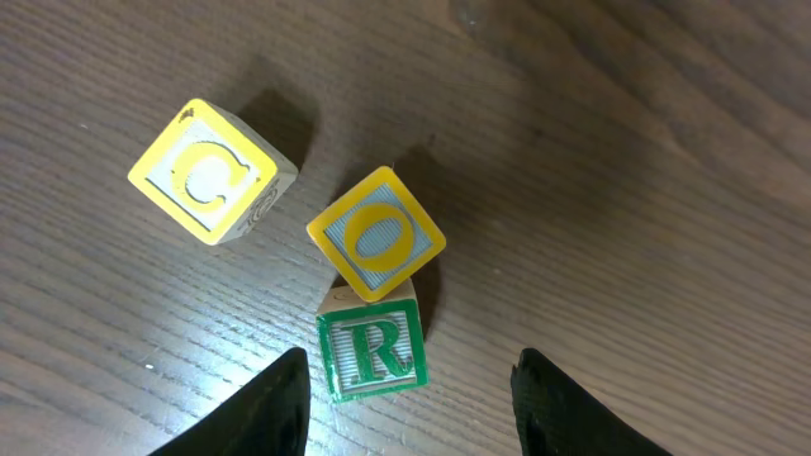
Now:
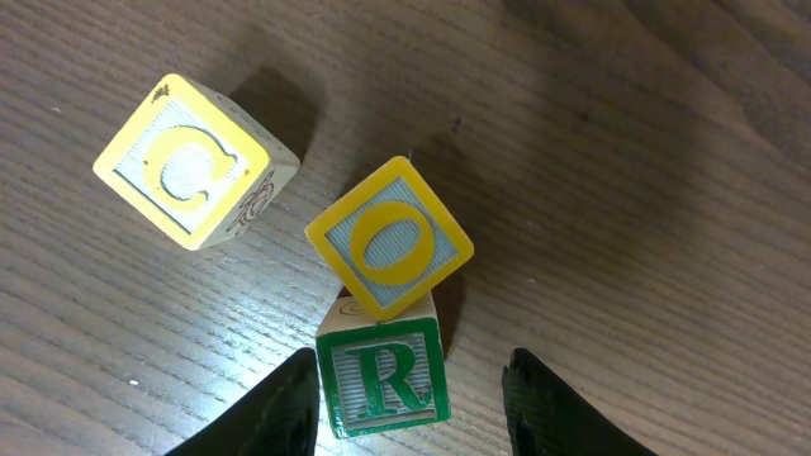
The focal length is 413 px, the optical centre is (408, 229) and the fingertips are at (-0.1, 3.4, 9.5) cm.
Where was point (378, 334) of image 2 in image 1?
[367, 313]
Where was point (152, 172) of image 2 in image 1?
[178, 180]
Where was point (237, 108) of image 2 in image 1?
[246, 125]
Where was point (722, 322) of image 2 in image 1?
[657, 305]
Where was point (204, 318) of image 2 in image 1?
[213, 308]
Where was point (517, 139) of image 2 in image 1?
[483, 152]
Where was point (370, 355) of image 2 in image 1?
[361, 331]
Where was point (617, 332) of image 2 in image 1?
[570, 315]
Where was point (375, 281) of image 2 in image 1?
[365, 269]
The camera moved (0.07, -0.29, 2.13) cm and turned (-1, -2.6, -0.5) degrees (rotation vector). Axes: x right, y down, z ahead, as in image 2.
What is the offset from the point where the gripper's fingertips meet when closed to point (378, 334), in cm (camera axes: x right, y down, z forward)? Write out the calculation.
Same point in image 1: (367, 313)
Lens distortion: small
Corrected for the turn = (367, 313) rotated by (1, 2.6, 0.5) degrees = (385, 305)
Shift in y = 305 − 334 = -29 px
Pixels from centre = 305 − 229 = 76 px
Depth = (focal length × move down − pixels from centre × move ahead) / shift = (413 × (-0.29) − 76 × 2.13) / (-29) = (-119.77 − 161.88) / (-29) = -281.65 / (-29) = 9.7 cm
Right of the camera = (x − centre x) × depth / focal length = (378 − 408) × 9.7 / 413 = -0.7 cm
Down from the camera = (y − centre y) × depth / focal length = (334 − 229) × 9.7 / 413 = 2.5 cm
From the fingertips = (right, down, depth) − fingertips = (-0.7, 2.5, 9.7) − (-0.1, 3.4, 9.5) = (-0.6, -0.9, 0.2) cm
Is that point where the fingertips would close? maybe
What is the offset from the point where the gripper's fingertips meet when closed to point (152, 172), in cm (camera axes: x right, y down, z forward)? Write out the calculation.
Same point in image 1: (178, 180)
Lens distortion: small
Corrected for the turn = (178, 180) rotated by (1, 2.6, 0.5) degrees = (202, 172)
Shift in x = 202 − 152 = 50 px
Pixels from centre = 202 − 408 = -206 px
Depth = (focal length × move right − pixels from centre × move ahead) / shift = (413 × 0.07 − (-206) × 2.13) / 50 = (28.91 − (-438.78)) / 50 = 467.69 / 50 = 9.4 cm
Right of the camera = (x − centre x) × depth / focal length = (152 − 408) × 9.4 / 413 = -5.8 cm
Down from the camera = (y − centre y) × depth / focal length = (172 − 229) × 9.4 / 413 = -1.3 cm
From the fingertips = (right, down, depth) − fingertips = (-5.8, -1.3, 9.4) − (-0.1, 3.4, 9.5) = (-5.7, -4.7, -0.1) cm
Is that point where the fingertips would close? no
